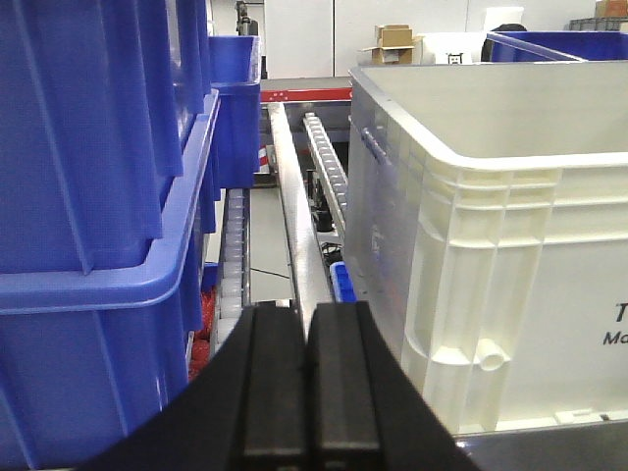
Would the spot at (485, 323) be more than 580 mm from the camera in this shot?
No
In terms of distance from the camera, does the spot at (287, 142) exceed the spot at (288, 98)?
No
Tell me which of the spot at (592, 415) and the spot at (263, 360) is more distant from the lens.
The spot at (592, 415) is the farther one.
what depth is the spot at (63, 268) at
It's 258 mm away.
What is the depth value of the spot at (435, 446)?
Its depth is about 69 mm.
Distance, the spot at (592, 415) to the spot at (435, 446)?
It's about 361 mm.
